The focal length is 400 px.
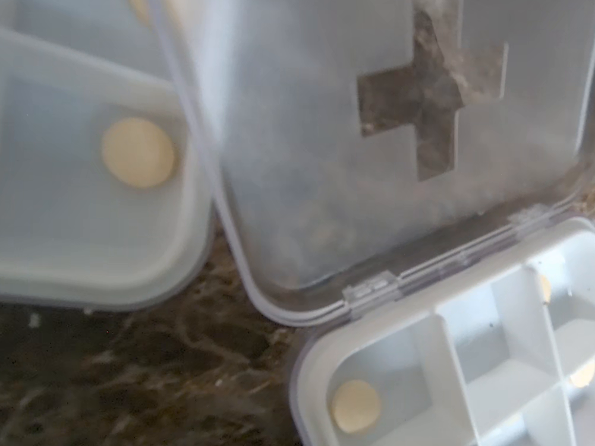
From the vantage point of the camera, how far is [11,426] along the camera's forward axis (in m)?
0.084

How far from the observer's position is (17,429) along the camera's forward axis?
0.084 m

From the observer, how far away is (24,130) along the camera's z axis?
3.27 inches

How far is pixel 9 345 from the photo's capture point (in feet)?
0.276

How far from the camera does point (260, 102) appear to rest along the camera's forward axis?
9.4cm

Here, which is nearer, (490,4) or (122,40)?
(122,40)

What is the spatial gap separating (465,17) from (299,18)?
0.149 ft

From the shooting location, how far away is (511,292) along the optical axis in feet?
0.294

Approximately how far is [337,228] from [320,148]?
0.058ft

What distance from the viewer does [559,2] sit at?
0.113 m

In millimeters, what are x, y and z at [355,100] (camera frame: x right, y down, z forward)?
(15, -27, 99)

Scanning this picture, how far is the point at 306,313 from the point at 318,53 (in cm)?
5.6

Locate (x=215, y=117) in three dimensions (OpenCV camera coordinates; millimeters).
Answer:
(-13, -17, 78)

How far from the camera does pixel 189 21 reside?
0.085m

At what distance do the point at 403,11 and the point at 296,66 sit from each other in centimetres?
3.1

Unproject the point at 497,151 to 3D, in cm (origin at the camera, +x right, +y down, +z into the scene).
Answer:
(5.7, -2.0, 10.7)

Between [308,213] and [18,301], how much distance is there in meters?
0.055

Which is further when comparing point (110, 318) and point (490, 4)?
point (490, 4)

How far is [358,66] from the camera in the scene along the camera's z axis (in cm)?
9.9
